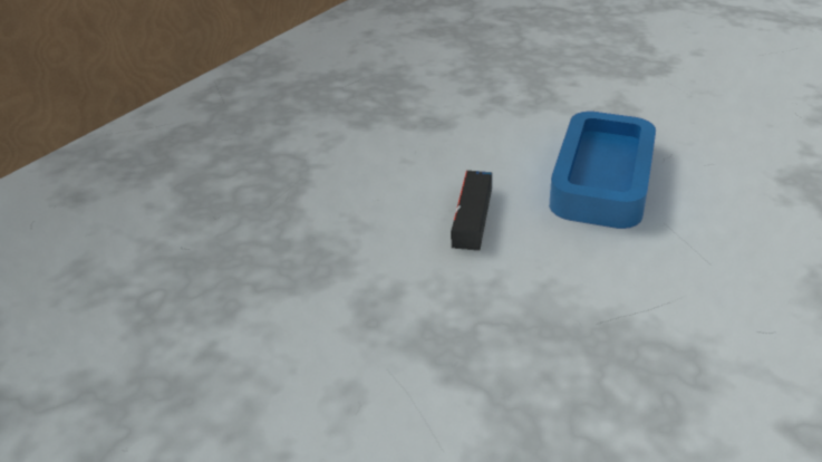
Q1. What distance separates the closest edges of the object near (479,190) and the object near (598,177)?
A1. 3.1 centimetres

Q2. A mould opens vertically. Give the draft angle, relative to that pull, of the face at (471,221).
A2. 90°

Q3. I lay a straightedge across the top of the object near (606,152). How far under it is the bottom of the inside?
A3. 0.9 centimetres

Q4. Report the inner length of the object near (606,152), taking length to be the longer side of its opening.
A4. 7.0 centimetres

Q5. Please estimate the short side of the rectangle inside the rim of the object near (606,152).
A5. 3.2 centimetres

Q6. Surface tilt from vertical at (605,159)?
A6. 90°

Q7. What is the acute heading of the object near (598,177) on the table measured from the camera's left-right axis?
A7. 71°

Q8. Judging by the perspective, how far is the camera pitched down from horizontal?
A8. 38°

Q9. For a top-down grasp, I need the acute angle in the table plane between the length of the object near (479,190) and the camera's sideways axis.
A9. 79°

